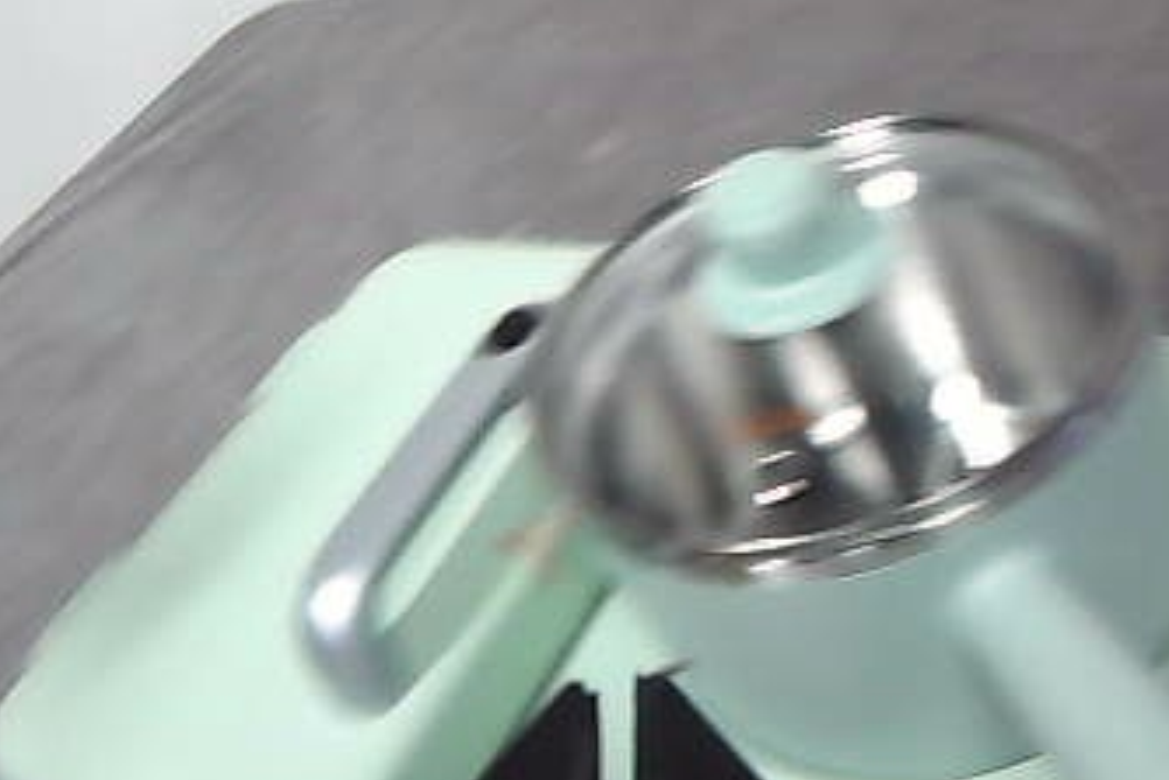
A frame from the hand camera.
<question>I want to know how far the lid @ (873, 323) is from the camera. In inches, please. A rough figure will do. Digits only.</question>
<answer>15</answer>
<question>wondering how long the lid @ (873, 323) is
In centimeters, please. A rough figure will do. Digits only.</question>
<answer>15</answer>
